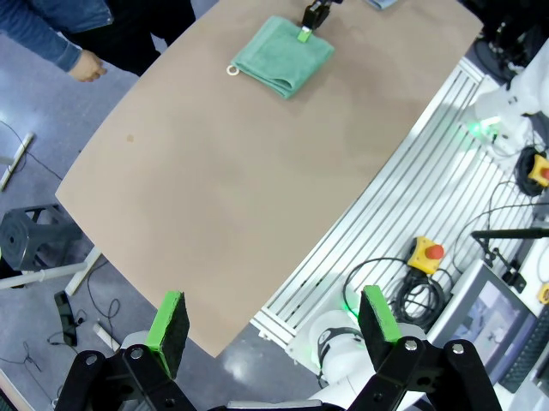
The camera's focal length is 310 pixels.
From the viewpoint of this photo, the green towel at pixel (x=285, y=56) is 66 centimetres away.
Of the surface at (x=74, y=208) and the surface at (x=75, y=344), the one nearer the lens is the surface at (x=74, y=208).
In the depth comparison of the surface at (x=470, y=52) and the surface at (x=450, y=234), the closer one is the surface at (x=450, y=234).
From the camera, the surface at (x=491, y=50) is more distant than the surface at (x=135, y=149) by 84 centimetres.
The surface at (x=33, y=63) is at a depth of 171 centimetres.
A straight line from the surface at (x=450, y=234) to the green towel at pixel (x=285, y=56) would be 65 centimetres long.
The distance of the surface at (x=470, y=52) from the surface at (x=33, y=63) is about 318 centimetres.
